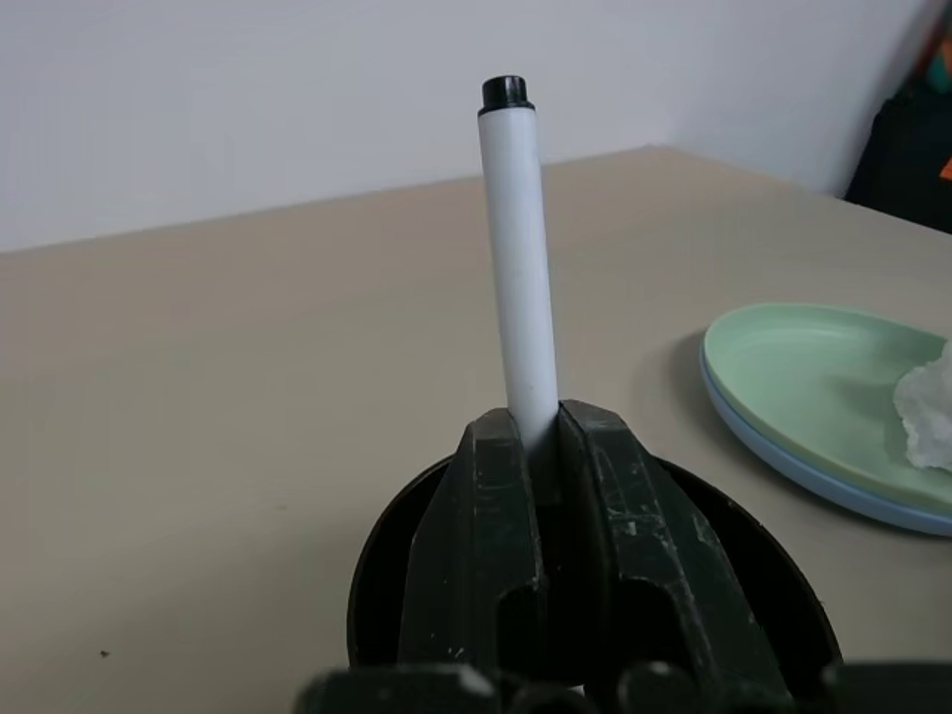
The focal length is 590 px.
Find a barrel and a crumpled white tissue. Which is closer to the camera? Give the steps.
Barrel: pixel (519, 281), depth ≈ 9.6 cm
Crumpled white tissue: pixel (928, 412), depth ≈ 31.2 cm
Comparison: 9.6 < 31.2
Closer: barrel
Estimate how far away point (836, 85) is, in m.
0.938
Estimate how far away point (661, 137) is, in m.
0.816
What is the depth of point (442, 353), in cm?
37.2
